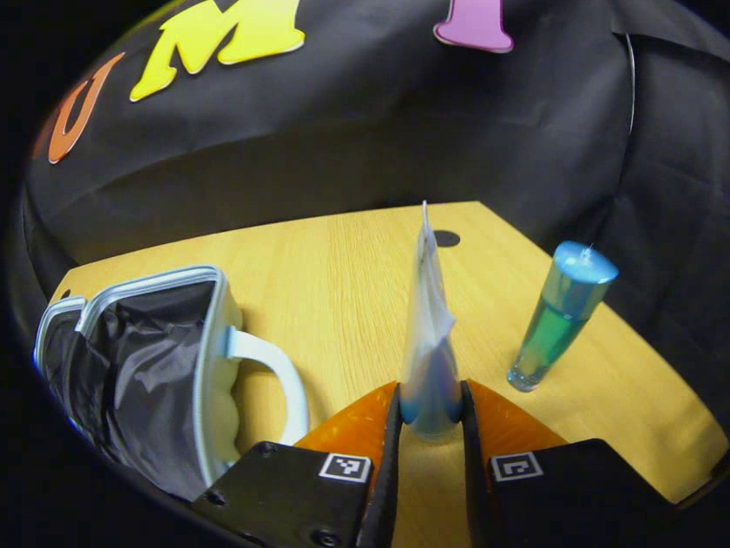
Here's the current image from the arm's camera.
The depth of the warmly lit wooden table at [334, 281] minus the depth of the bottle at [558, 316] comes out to 22 cm.
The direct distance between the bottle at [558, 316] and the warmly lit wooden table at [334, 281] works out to 26 cm.
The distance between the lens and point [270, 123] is 37 cm.
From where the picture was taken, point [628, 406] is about 13 cm away.
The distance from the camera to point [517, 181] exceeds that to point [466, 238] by 8 cm.
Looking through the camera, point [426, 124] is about 40 cm away.
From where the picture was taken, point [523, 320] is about 25 cm away.
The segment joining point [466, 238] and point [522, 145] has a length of 27 cm.
